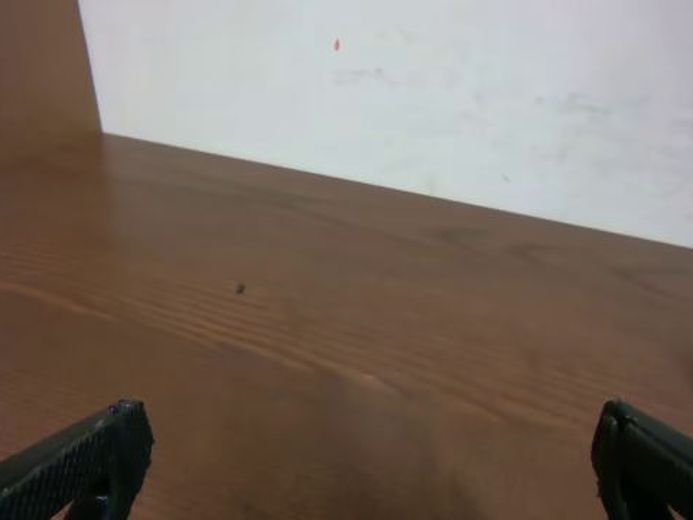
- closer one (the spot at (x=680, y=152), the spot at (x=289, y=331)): The spot at (x=289, y=331).
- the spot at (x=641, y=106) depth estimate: 50 centimeters.
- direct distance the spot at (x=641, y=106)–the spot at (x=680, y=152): 7 centimeters.
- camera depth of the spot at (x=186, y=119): 66 centimeters.
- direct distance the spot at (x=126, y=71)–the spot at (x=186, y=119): 10 centimeters.
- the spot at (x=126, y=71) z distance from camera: 65 centimeters.
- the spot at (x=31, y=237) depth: 46 centimeters.
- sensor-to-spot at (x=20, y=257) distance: 43 centimeters.
